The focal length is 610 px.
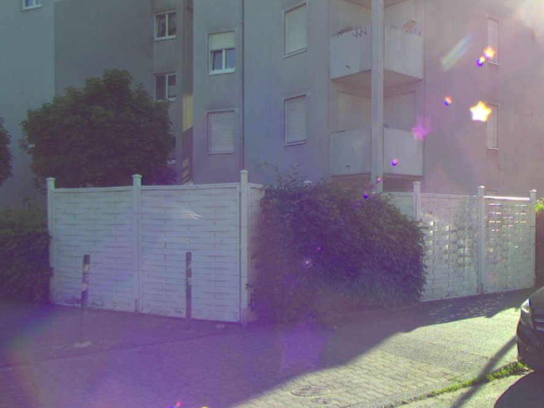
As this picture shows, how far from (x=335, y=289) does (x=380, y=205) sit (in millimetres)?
1522

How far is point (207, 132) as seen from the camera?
72.3 feet

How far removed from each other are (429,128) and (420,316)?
9738 millimetres

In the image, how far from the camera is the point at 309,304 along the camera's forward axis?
8263 mm

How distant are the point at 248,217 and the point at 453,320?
3.22 meters

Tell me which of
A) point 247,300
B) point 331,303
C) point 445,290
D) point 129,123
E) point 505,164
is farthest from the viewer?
point 505,164

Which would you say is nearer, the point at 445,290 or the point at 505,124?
the point at 445,290

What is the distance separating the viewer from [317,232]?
832 centimetres

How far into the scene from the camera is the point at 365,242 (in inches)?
347

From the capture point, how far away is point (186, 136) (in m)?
27.8

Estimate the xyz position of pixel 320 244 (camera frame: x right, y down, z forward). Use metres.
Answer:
(0.68, 0.54, 8.30)

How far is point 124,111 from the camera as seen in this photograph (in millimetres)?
15885

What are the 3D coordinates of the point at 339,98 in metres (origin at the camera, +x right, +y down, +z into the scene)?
(2.03, -3.03, 18.11)

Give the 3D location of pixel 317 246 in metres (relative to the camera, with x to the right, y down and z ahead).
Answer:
(0.63, 0.56, 8.33)

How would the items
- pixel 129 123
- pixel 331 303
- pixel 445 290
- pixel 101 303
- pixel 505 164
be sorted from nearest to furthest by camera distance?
pixel 331 303 < pixel 101 303 < pixel 445 290 < pixel 129 123 < pixel 505 164

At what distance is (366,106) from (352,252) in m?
10.9

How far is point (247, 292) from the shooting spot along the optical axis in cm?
816

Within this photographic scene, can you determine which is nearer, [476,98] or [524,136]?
[476,98]

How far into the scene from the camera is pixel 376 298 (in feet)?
30.1

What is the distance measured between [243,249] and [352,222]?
65.1 inches

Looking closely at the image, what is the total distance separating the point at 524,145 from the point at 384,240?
13.5m

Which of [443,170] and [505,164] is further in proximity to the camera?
[505,164]

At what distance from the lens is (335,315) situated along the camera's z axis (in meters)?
8.48
